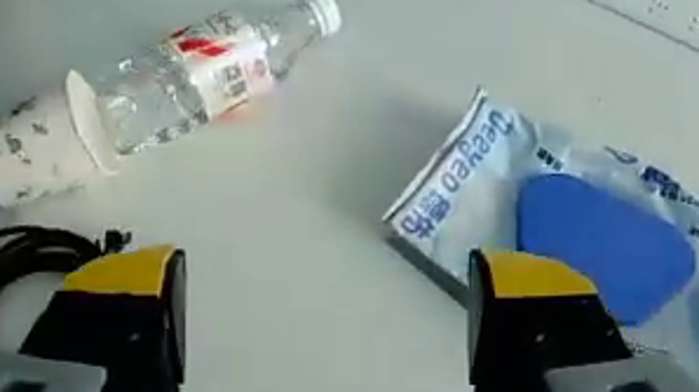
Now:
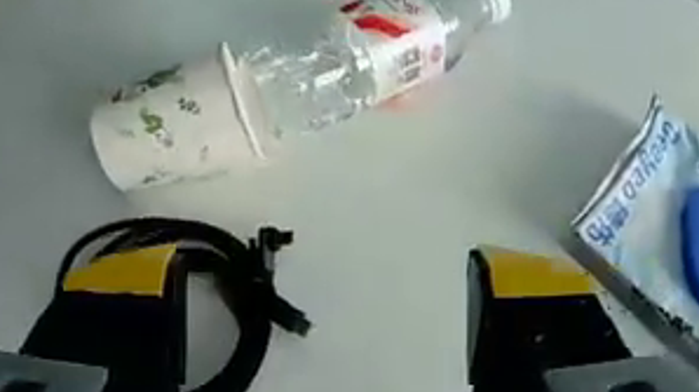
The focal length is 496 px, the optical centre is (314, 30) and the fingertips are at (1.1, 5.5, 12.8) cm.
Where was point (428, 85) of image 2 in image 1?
[259, 97]
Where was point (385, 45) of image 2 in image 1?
[206, 64]
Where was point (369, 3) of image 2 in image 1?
[195, 28]
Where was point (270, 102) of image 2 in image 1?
[110, 121]
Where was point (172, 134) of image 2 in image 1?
[29, 154]
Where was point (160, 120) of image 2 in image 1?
[20, 142]
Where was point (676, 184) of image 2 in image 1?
[510, 173]
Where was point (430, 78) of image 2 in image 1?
[260, 90]
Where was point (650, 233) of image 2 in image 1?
[478, 223]
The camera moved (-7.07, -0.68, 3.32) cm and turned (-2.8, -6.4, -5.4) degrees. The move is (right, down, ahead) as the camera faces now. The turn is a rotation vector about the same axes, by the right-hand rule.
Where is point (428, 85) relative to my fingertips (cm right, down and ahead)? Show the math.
Same point in image 1: (259, 97)
Lens distortion: small
Corrected for the turn = (259, 97) rotated by (2.8, 6.4, 5.4) degrees = (310, 69)
Shift in x = 310 - 428 = -118 px
Pixels from centre = 310 - 314 = -4 px
Depth = (focal length * move right - pixels from centre * move ahead) / shift = (496 * (-7.07) - (-4) * 3.32) / (-118) = (-3506.72 - (-13.28)) / (-118) = -3493.44 / (-118) = 29.6 cm
Right of the camera = (x - centre x) * depth / focal length = (428 - 314) * 29.6 / 496 = 6.8 cm
Down from the camera = (y - centre y) * depth / focal length = (85 - 30) * 29.6 / 496 = 3.3 cm
From the fingertips = (right, down, depth) - fingertips = (6.8, 3.3, 29.6) - (1.1, 5.5, 12.8) = (5.7, -2.2, 16.8) cm
Would closing now pinch that exact spot? no
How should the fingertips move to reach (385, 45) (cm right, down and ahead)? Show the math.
Same point in image 1: (206, 64)
Lens distortion: small
Corrected for the turn = (206, 64) rotated by (2.8, 6.4, 5.4) degrees = (261, 32)
Shift in x = 261 - 385 = -124 px
Pixels from centre = 261 - 314 = -53 px
Depth = (focal length * move right - pixels from centre * move ahead) / shift = (496 * (-7.07) - (-53) * 3.32) / (-124) = (-3506.72 - (-175.96)) / (-124) = -3330.76 / (-124) = 26.9 cm
Right of the camera = (x - centre x) * depth / focal length = (385 - 314) * 26.9 / 496 = 3.9 cm
Down from the camera = (y - centre y) * depth / focal length = (45 - 30) * 26.9 / 496 = 0.8 cm
From the fingertips = (right, down, depth) - fingertips = (3.9, 0.8, 26.9) - (1.1, 5.5, 12.8) = (2.8, -4.7, 14.1) cm
Would closing now pinch that exact spot? no
